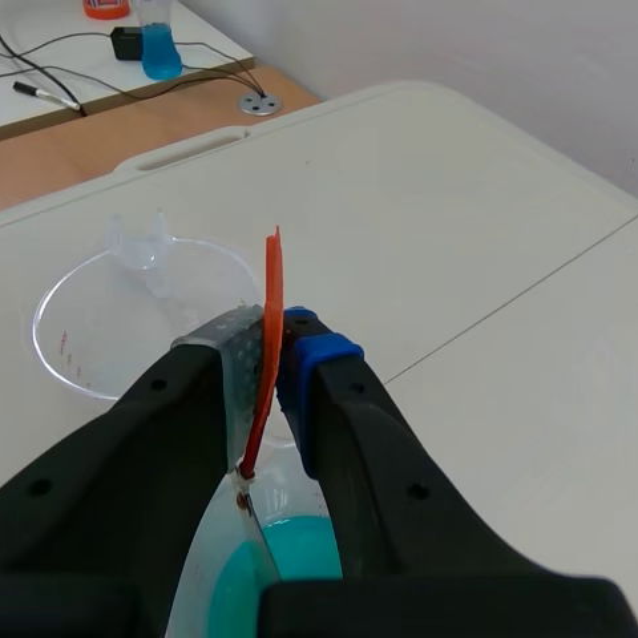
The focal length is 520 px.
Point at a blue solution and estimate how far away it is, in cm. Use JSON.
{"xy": [161, 59], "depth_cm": 90.5}
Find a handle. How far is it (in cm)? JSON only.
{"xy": [166, 156], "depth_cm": 44.5}
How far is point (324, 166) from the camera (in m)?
0.437
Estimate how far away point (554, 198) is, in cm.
43.1
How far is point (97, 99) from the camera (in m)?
0.862
